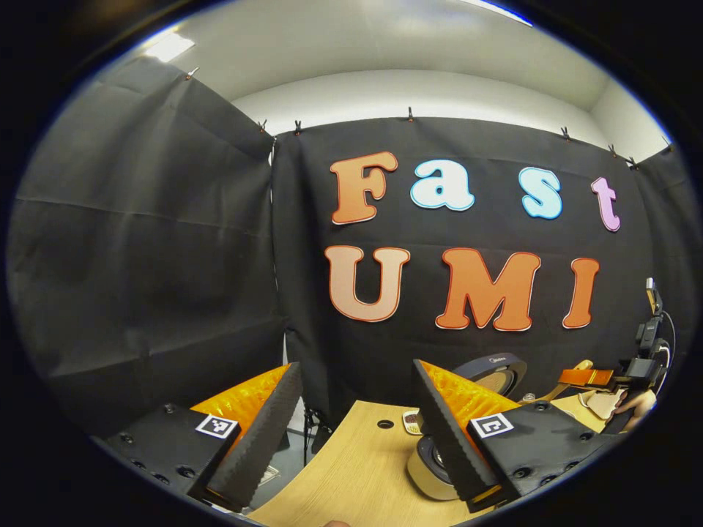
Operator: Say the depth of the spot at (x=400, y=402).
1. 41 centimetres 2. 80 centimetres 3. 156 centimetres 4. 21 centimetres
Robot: 2. 80 centimetres
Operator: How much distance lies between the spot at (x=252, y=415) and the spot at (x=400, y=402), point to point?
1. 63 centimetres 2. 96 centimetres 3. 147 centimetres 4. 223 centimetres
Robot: 2. 96 centimetres
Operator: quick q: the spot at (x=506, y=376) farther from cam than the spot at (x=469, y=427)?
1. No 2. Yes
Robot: 2. Yes
